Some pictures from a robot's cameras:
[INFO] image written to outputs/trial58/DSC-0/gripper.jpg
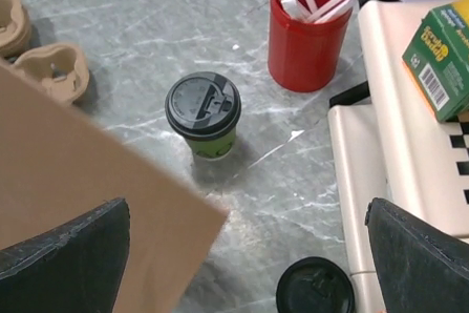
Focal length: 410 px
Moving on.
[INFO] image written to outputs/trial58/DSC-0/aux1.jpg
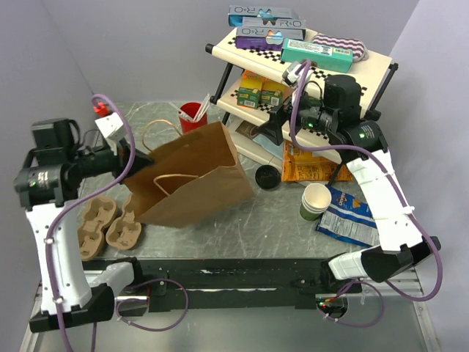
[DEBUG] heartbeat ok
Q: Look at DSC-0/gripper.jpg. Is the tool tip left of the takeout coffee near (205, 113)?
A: No
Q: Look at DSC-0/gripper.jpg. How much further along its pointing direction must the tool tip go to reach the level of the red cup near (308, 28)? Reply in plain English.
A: The approach-axis offset between the TCP and the red cup near (308, 28) is 35.2 cm.
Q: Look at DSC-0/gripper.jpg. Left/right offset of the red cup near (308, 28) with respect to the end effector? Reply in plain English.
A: The lateral offset of the red cup near (308, 28) from the gripper fingertips is 5.7 cm to the right.
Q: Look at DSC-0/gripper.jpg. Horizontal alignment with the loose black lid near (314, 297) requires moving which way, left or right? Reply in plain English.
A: To line up with the loose black lid near (314, 297), the gripper must shift right.
